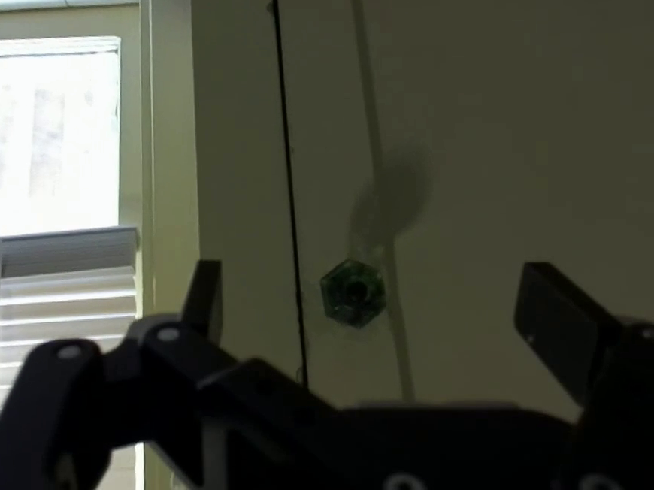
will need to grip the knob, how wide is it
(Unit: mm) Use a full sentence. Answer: The width of the knob is 27 millimetres.
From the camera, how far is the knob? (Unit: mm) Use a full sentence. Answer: As far as I can tell, the knob is 234 millimetres from the camera.
